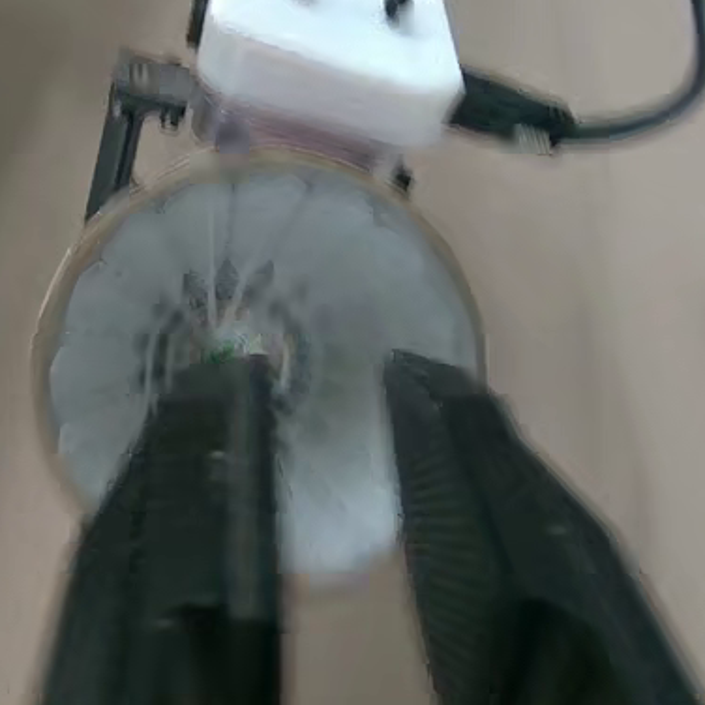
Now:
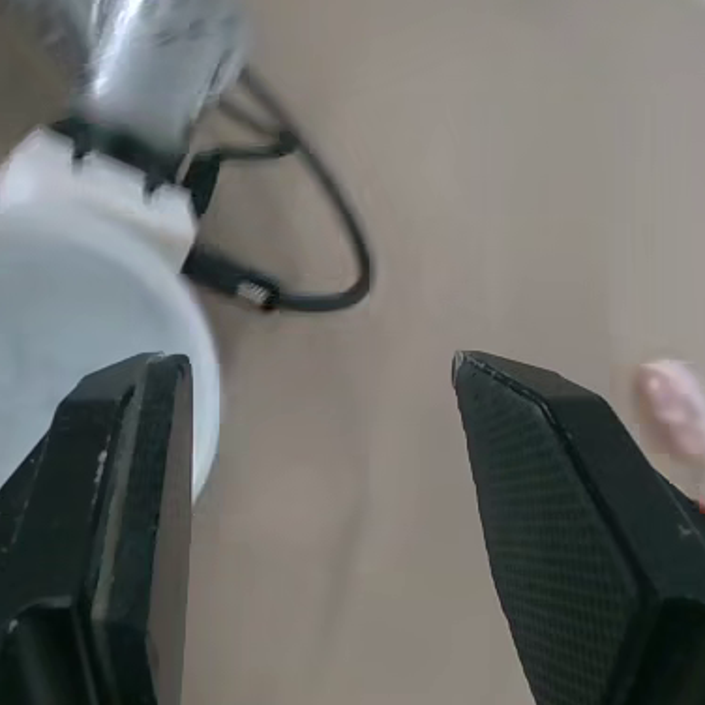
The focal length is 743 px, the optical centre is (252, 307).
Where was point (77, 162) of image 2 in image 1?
moved
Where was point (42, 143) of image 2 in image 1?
moved
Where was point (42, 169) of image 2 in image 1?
moved
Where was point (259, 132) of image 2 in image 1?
hidden
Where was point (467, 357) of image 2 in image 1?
on the gripper
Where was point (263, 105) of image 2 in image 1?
hidden
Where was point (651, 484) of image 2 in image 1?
on the gripper
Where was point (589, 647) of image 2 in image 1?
on the gripper
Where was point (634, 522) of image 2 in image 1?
on the gripper
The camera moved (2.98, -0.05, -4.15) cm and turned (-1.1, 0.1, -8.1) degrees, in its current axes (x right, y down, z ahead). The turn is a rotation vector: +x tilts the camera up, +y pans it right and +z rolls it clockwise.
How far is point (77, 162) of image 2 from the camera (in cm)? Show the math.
Match in image 1: it moved, so can't triangulate
Estimated depth: about 19.1 cm
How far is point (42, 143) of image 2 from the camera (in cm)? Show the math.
Match in image 1: it moved, so can't triangulate
Estimated depth: about 18.5 cm
